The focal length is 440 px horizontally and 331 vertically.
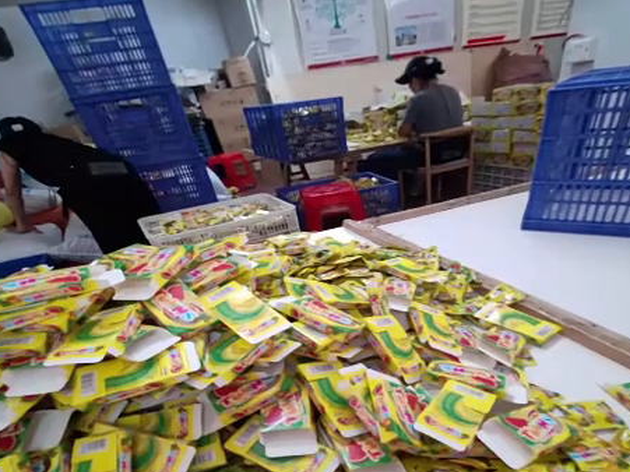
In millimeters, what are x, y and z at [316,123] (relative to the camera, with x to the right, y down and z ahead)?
(14, -877, 2988)

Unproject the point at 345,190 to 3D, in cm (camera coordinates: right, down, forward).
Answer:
(16.1, -28.3, 236.7)

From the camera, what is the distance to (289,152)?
9.921ft

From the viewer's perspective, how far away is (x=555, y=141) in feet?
3.497

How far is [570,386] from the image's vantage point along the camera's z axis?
0.533 meters

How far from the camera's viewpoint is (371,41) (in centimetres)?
481.5

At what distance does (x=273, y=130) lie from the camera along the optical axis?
9.773 feet

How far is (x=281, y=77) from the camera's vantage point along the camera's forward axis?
4736 millimetres

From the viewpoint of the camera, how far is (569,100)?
1009 millimetres

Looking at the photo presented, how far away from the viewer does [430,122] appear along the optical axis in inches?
113.24

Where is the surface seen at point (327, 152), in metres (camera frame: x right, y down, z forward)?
(0.091, -0.691, 3.128)

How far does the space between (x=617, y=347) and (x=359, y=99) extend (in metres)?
4.774

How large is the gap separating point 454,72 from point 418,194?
9.866 feet

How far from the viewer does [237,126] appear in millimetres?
5109
